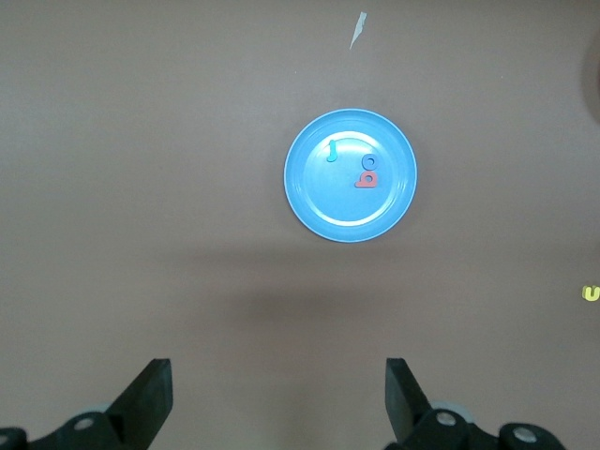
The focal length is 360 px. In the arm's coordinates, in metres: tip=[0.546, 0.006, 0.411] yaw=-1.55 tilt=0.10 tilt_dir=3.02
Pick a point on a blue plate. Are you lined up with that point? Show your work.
Blue plate: at (351, 164)
Going straight down, the gripper lands at: (299, 221)
Error right in the image ~ 0.080 m
Error up in the image ~ 0.083 m
Image right, in the arm's axes = (cos(yaw), sin(yaw)) = (cos(-1.55), sin(-1.55)) = (0.021, -1.000)
Image up, in the arm's axes = (-sin(yaw), cos(yaw)) = (1.000, 0.021)
Move = error right * image right + error up * image up = 0.080 * (0.021, -1.000) + 0.083 * (1.000, 0.021) = (0.085, -0.078) m
New position = tip + move = (0.546, 0.006) + (0.085, -0.078) = (0.631, -0.072) m
Distance to move = sqrt(0.085**2 + (-0.078)**2) = 0.115 m
Lined up (within 0.02 m)? 0.115 >= 0.02, so no
